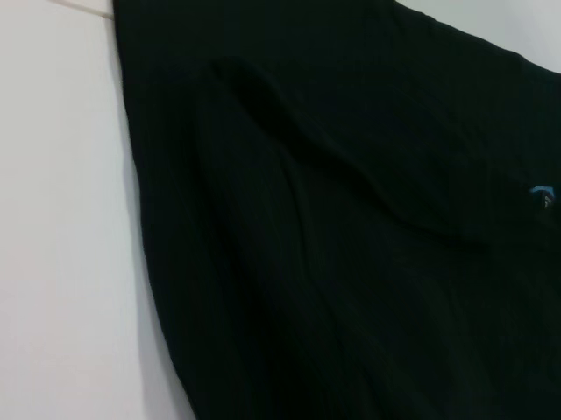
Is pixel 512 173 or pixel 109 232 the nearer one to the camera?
pixel 109 232

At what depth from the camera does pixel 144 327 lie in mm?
197

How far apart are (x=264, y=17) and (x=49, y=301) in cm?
24.6

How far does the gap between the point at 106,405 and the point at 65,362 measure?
2.0cm

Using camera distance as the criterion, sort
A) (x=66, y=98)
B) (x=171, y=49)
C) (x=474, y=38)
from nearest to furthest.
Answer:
(x=66, y=98) < (x=171, y=49) < (x=474, y=38)

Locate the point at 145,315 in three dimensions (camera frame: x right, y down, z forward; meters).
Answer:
(-0.048, 0.038, 0.200)

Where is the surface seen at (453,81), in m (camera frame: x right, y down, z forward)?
(0.148, -0.109, 0.446)

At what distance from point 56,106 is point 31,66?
0.02 meters

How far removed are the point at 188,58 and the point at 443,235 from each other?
0.18 meters

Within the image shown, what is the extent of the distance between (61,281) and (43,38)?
126mm

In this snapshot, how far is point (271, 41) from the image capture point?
34.9 cm

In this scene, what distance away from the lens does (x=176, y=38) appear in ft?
0.98

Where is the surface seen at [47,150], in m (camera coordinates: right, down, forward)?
(-0.092, -0.026, 0.218)

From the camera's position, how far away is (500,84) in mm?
492

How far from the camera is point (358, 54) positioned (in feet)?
1.29

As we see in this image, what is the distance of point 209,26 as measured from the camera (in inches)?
12.67

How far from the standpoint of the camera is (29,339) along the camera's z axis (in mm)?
175

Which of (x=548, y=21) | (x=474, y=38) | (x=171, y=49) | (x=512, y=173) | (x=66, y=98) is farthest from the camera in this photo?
(x=548, y=21)

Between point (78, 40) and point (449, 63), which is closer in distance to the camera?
point (78, 40)

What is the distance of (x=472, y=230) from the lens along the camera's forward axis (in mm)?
333

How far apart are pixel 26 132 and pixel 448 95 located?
32.2 centimetres

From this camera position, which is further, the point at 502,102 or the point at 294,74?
the point at 502,102

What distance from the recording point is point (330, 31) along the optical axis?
1.284 feet
